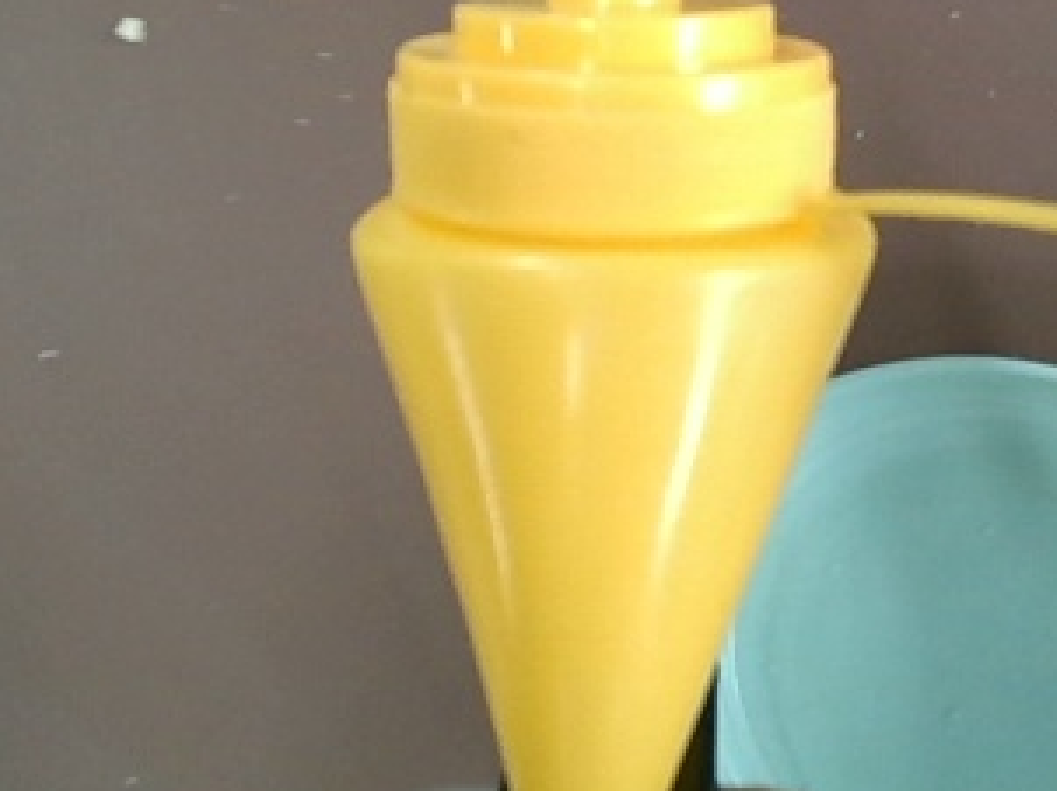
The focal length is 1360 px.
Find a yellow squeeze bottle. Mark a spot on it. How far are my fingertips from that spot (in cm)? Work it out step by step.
Where the fingertips would meet: pixel (634, 740), depth: about 16.4 cm
Yellow squeeze bottle: pixel (610, 260), depth: about 10.1 cm
Ahead = object depth - fingertip depth = 10.1 - 16.4 = -6.3 cm
Right of the fingertips: about 0.2 cm
Down from the fingertips: about -5.9 cm
Straight-line distance = sqrt(ahead^2 + right^2 + down^2) = sqrt((-6.3)^2 + 0.2^2 + (-5.9)^2) = 8.6 cm
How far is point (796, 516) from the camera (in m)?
0.366
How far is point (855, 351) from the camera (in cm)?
35.9
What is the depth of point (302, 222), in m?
0.415
